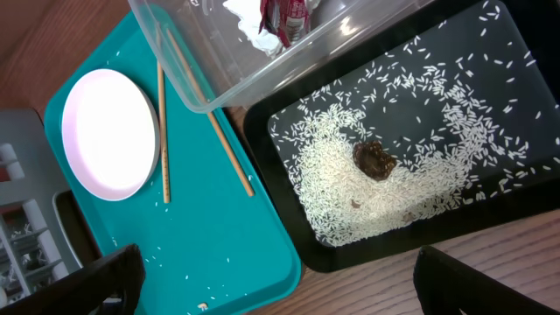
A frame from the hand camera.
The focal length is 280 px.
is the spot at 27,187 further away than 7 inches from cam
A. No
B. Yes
B
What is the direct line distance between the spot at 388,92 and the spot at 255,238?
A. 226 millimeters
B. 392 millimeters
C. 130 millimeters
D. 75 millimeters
A
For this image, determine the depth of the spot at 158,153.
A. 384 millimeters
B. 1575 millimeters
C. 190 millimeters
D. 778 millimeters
A
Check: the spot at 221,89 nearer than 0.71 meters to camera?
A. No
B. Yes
B
